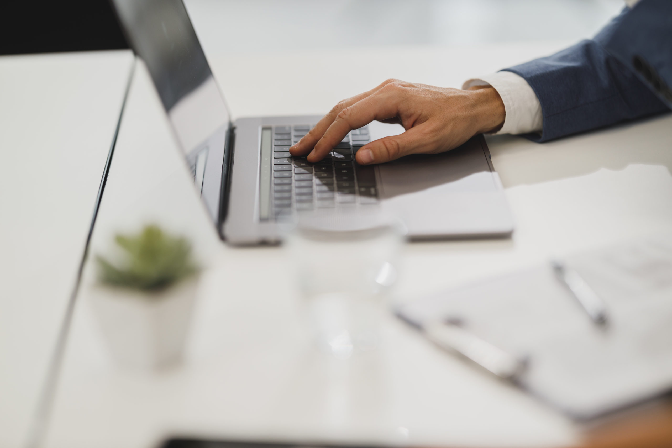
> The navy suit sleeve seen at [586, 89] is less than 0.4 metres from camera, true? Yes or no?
No.
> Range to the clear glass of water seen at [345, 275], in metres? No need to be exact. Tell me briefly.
About 0.48 metres.
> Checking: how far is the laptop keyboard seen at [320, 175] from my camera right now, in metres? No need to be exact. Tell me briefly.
Estimated at 0.65 metres.
